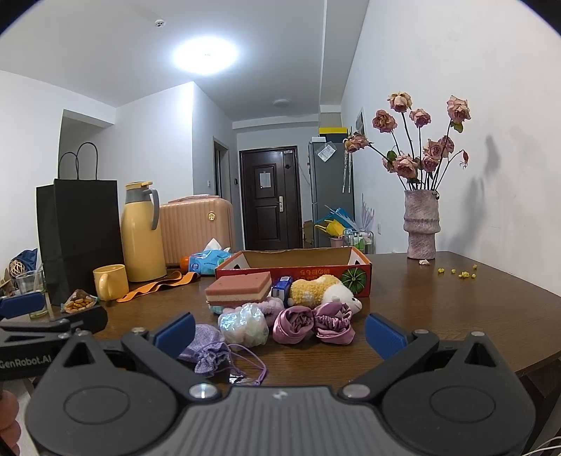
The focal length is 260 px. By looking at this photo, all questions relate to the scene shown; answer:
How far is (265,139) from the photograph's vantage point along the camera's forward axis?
16.060 feet

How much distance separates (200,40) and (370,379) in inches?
115.88

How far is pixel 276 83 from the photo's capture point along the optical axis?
3116mm

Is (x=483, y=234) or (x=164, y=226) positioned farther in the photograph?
(x=164, y=226)

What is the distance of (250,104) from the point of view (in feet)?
12.58

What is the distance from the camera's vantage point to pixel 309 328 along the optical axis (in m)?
0.35

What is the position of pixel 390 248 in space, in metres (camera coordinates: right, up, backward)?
(0.820, 0.039, -1.844)

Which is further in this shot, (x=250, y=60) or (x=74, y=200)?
(x=250, y=60)

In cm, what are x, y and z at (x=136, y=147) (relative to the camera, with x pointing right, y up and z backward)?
(-197.3, 144.8, -295.0)

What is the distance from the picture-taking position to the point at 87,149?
3.02 m

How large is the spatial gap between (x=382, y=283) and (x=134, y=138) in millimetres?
3661

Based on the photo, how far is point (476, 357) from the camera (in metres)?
0.07

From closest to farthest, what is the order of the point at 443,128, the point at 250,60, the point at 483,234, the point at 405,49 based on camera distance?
the point at 483,234
the point at 443,128
the point at 405,49
the point at 250,60

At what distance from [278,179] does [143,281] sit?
4592 millimetres

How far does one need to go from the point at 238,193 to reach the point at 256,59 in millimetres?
2848

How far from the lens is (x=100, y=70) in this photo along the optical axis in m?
1.84

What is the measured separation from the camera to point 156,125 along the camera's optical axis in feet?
9.46

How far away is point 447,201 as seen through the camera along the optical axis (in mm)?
929

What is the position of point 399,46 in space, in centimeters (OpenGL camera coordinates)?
(67.8, 118.8, -102.1)

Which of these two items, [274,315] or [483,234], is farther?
[483,234]

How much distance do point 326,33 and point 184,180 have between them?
231.5 cm

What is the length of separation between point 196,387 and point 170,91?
3.81 metres

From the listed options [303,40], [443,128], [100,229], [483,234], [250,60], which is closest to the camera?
[100,229]
